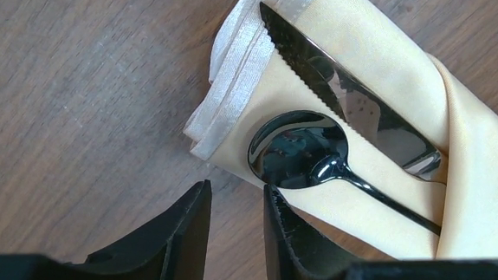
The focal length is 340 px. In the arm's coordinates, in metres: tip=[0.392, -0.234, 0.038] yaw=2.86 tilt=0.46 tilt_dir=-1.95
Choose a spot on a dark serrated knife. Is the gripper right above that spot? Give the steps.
Dark serrated knife: pixel (333, 83)
Where the gripper would land: (236, 183)
Error right in the image: about 0.041 m
Error up in the image: about 0.045 m
Image right, in the arm's axes = (cos(yaw), sin(yaw)) = (cos(2.86), sin(2.86)) = (-0.961, 0.278)
Image up, in the arm's axes = (-sin(yaw), cos(yaw)) = (-0.278, -0.961)
Move = error right * image right + error up * image up = 0.041 * (-0.961, 0.278) + 0.045 * (-0.278, -0.961) = (-0.052, -0.032) m
Target = tip + move = (0.392, -0.234) + (-0.052, -0.032) = (0.340, -0.266) m
Distance to move = sqrt((-0.052)^2 + (-0.032)^2) = 0.061 m
Lined up (within 0.02 m)? 0.061 >= 0.02, so no
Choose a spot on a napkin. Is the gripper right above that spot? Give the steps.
Napkin: pixel (479, 205)
Where the gripper would land: (236, 183)
Error right in the image: about 0.118 m
Error up in the image: about -0.014 m
Image right, in the arm's axes = (cos(yaw), sin(yaw)) = (cos(2.86), sin(2.86)) = (-0.961, 0.278)
Image up, in the arm's axes = (-sin(yaw), cos(yaw)) = (-0.278, -0.961)
Move = error right * image right + error up * image up = 0.118 * (-0.961, 0.278) + (-0.014) * (-0.278, -0.961) = (-0.110, 0.046) m
Target = tip + move = (0.392, -0.234) + (-0.110, 0.046) = (0.282, -0.188) m
Distance to move = sqrt((-0.110)^2 + 0.046^2) = 0.119 m
Lined up (within 0.02 m)? 0.119 >= 0.02, so no
